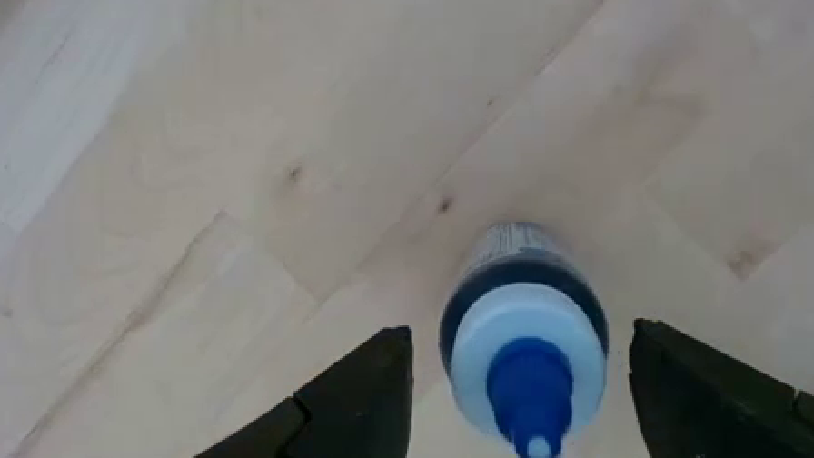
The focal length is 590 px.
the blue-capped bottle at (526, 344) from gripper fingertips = 8 millimetres.
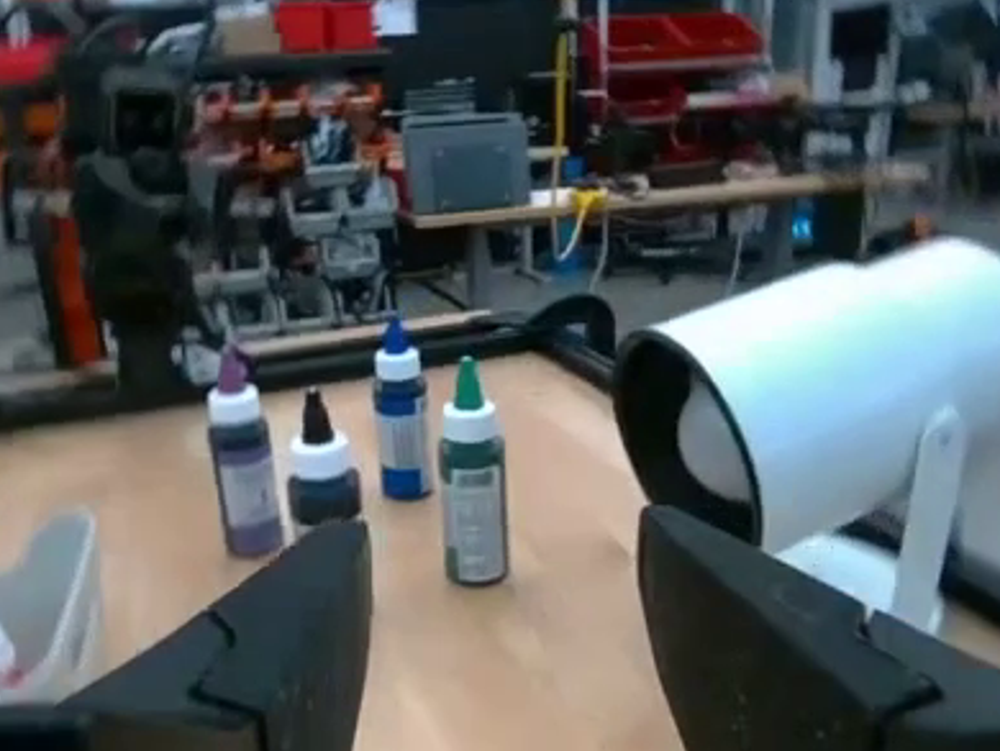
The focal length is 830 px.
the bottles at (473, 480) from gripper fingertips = 308 millimetres.
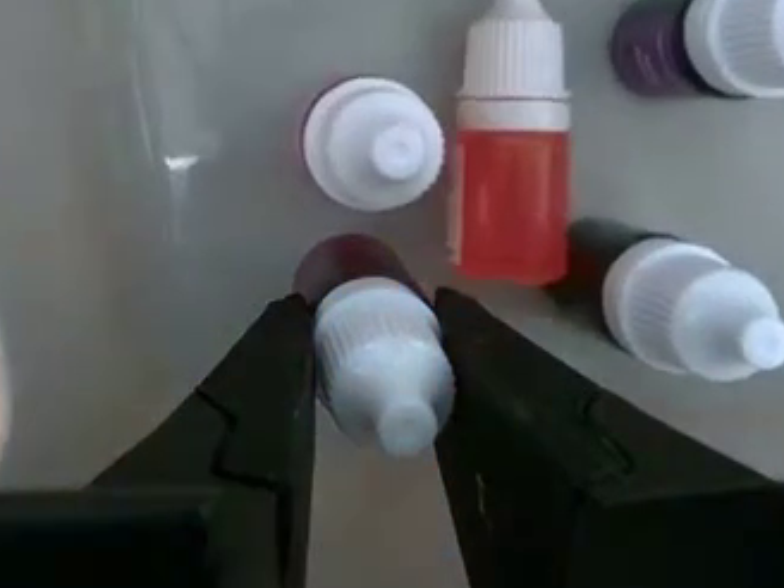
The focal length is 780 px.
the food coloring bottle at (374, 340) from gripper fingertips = 21 millimetres.
